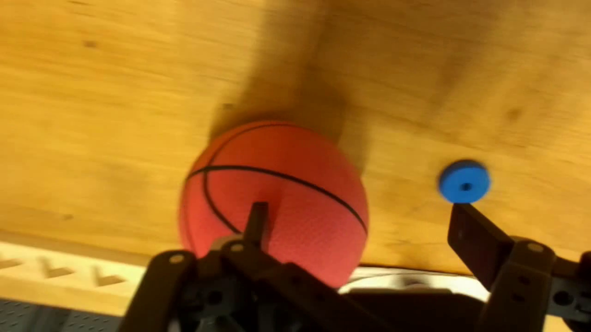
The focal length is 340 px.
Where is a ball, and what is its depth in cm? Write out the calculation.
Pixel: (269, 163)
Edges: (187, 177), (367, 217)
Size in the image = √((367 - 187)² + (217 - 177)²) = 184 px
Real size ≈ 10.6 cm
Depth = focal length × real size / size in the image = 340 × 10.6 / 184 = 19.6 cm
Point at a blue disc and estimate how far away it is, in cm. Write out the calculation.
Pixel: (464, 179)
Edges: (439, 181), (490, 181)
Size in the image = 490 - 439 = 51 px
Real size ≈ 3.8 cm
Depth = focal length × real size / size in the image = 340 × 3.8 / 51 = 25.3 cm
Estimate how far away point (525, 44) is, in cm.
21.3
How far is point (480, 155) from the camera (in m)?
0.259
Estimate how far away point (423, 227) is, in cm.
30.3
